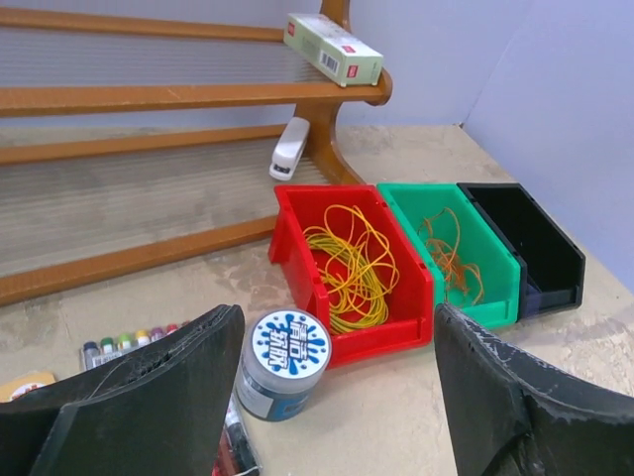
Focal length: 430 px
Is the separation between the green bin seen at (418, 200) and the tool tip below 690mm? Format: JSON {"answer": true}
